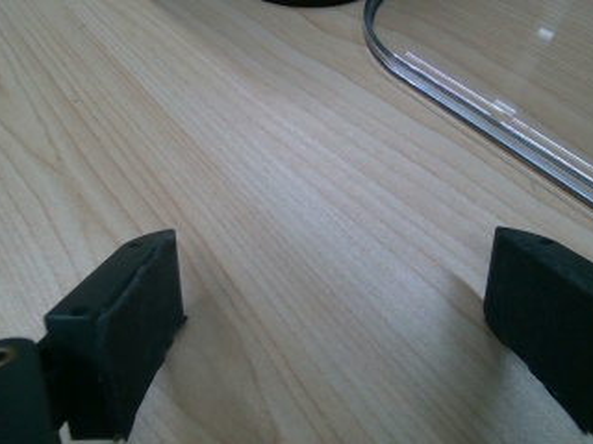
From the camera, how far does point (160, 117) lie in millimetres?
134

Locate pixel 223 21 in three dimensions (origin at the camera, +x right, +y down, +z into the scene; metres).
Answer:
(-0.029, -0.080, 0.159)

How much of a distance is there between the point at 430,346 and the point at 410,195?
0.04 m

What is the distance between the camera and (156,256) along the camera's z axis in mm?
74

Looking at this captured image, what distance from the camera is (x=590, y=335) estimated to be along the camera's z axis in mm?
61

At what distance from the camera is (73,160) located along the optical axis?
0.12 m

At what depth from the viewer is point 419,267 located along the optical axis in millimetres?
108

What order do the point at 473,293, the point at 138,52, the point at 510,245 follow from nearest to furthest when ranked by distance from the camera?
the point at 510,245, the point at 473,293, the point at 138,52

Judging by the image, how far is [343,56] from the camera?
0.15 meters

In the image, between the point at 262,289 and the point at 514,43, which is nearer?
the point at 262,289

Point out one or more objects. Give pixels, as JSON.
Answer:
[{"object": "clear lid", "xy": [499, 115]}]

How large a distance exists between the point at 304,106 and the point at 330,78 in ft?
0.05

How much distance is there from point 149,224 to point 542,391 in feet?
0.35

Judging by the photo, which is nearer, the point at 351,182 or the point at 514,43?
the point at 351,182

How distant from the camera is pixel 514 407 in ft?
0.30

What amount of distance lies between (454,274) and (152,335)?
0.251 ft

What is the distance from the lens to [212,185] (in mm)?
121

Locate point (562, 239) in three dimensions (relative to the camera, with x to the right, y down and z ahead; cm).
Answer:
(7.4, 0.5, 11.2)
